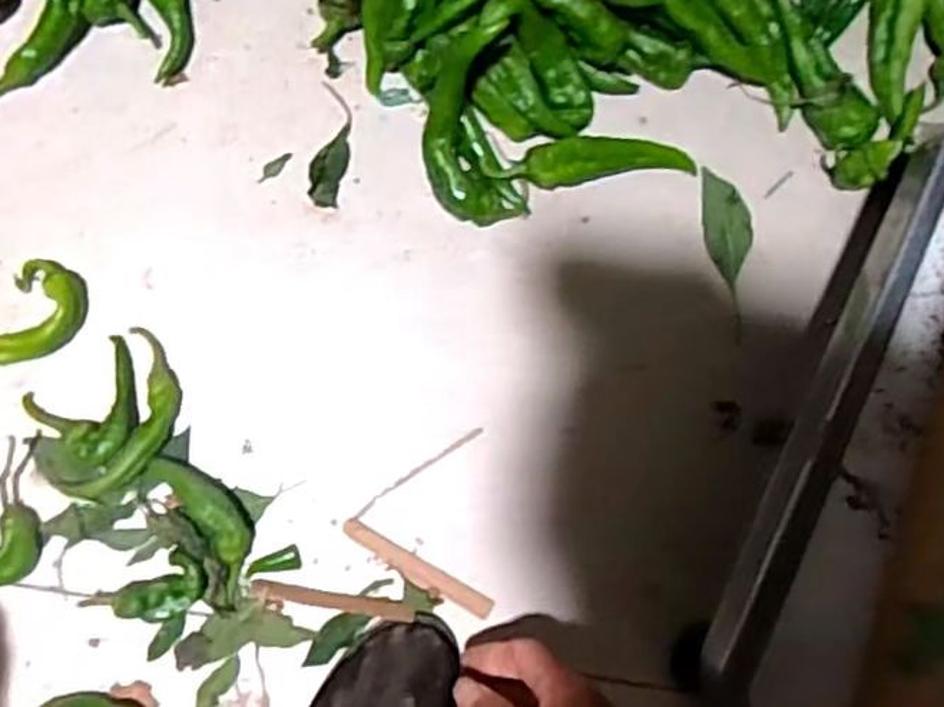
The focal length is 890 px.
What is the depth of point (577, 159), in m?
0.504
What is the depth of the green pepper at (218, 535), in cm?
49.2
